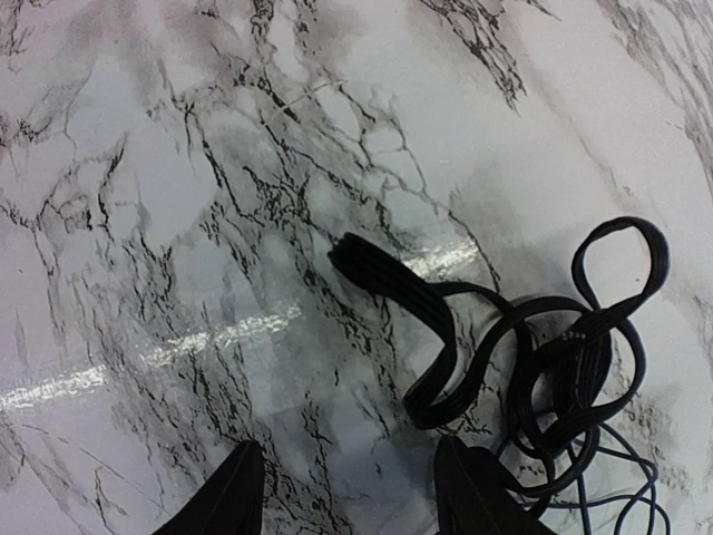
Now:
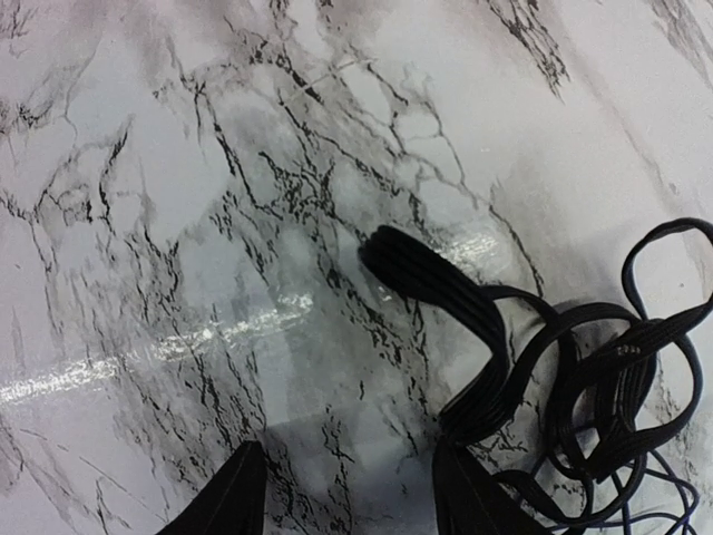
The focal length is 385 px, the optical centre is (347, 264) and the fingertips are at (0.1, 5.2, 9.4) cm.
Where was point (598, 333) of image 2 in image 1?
[555, 324]
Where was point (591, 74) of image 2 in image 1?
[547, 88]
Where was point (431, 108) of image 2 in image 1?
[396, 125]
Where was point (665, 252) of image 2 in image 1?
[618, 249]
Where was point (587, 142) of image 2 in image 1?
[541, 151]
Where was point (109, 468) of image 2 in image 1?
[108, 457]
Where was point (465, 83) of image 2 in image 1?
[427, 100]
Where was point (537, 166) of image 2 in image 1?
[493, 175]
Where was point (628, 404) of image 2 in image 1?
[584, 387]
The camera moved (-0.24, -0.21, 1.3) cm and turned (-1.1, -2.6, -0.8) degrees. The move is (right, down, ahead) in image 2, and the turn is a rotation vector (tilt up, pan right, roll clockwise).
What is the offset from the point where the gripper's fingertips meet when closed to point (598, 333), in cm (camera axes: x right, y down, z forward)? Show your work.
In image 1: (555, 324)
Lens distortion: too large to triangulate
Depth by eye ≈ 9.7 cm
Right of the camera ≈ 7.5 cm
Down from the camera ≈ 2.1 cm
Offset = (right, down, depth) − fingertips = (7.5, 2.1, 9.7) − (0.1, 5.2, 9.4) = (7.4, -3.1, 0.3) cm
Between the fingers? no
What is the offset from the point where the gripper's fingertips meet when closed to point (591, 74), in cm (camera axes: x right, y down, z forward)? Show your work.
In image 1: (547, 88)
Lens distortion: too large to triangulate
Depth by eye ≈ 10.1 cm
Right of the camera ≈ 8.3 cm
Down from the camera ≈ -6.4 cm
Offset = (right, down, depth) − fingertips = (8.3, -6.4, 10.1) − (0.1, 5.2, 9.4) = (8.2, -11.6, 0.7) cm
Between the fingers? no
